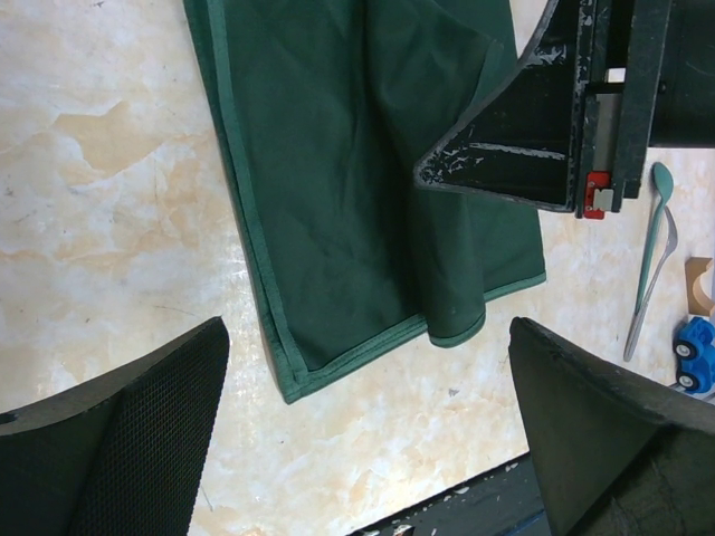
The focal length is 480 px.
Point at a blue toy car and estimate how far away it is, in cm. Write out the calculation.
Position in the image: (701, 363)
Endpoints: (694, 318), (702, 392)
Size in the image = sqrt((702 - 694)^2 + (392 - 318)^2) = 74 px
Actual size ≈ 9.7 cm
Distance = focal length * actual size / size in the image = 480 * 9.7 / 74 = 62.9 cm
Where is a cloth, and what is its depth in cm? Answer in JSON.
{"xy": [345, 78], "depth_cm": 28.6}
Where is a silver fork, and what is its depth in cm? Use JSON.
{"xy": [671, 223], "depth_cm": 59.0}
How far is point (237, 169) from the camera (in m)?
0.25
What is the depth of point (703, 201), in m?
0.65
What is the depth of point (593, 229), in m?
0.48
